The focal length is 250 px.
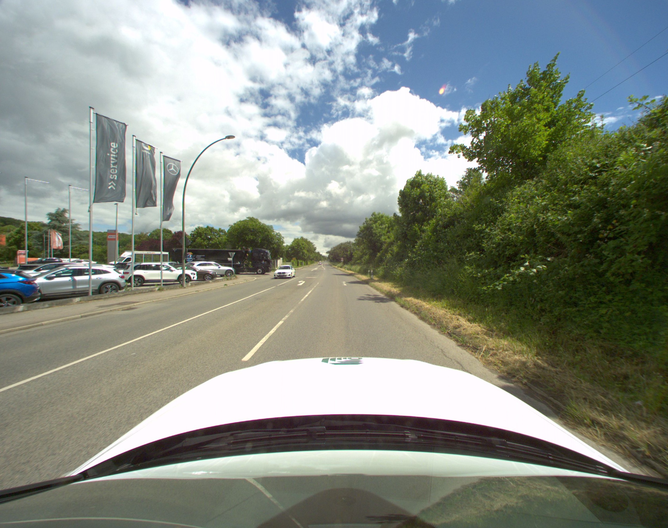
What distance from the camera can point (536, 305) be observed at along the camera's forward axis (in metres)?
5.48

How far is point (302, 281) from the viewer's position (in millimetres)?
21589

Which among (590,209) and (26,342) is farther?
(26,342)

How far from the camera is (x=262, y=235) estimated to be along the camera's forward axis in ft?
151

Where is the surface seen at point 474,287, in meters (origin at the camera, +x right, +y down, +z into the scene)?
(4.34, 0.77, 7.98)

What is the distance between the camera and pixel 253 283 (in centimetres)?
2047

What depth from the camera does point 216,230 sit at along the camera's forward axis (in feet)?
223

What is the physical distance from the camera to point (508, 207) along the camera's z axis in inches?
335

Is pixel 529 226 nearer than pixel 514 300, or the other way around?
pixel 514 300

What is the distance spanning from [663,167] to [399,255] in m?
20.1

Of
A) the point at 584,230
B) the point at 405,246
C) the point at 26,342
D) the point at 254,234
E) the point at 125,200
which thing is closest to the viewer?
the point at 584,230

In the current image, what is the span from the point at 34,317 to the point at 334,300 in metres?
9.42

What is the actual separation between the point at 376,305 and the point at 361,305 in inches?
22.1

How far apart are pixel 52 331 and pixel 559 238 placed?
1204 cm

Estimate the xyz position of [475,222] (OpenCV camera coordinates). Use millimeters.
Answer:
(5291, -1528, 9647)

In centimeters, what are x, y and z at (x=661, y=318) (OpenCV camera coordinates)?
(443, 76, 343)

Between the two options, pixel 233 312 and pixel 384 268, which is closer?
pixel 233 312

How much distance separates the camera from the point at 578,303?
4.55 meters

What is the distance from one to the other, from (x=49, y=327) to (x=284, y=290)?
29.8 ft

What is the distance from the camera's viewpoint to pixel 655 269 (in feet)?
12.4

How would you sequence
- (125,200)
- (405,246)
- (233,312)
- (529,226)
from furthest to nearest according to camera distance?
(405,246) → (125,200) → (233,312) → (529,226)

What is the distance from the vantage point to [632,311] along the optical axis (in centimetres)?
368

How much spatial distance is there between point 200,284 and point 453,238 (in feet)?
57.5
